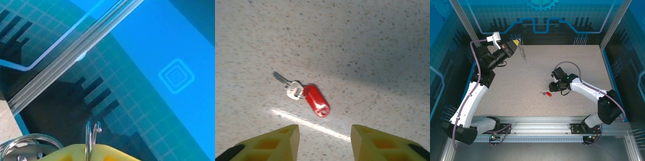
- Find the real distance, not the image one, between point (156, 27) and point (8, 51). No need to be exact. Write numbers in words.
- Sixteen inches
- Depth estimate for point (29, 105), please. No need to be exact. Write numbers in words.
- Forty inches
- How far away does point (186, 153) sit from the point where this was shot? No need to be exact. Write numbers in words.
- Thirty-one inches
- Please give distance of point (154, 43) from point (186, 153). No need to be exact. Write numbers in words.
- Twelve inches
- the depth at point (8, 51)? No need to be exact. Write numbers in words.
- Thirty-one inches
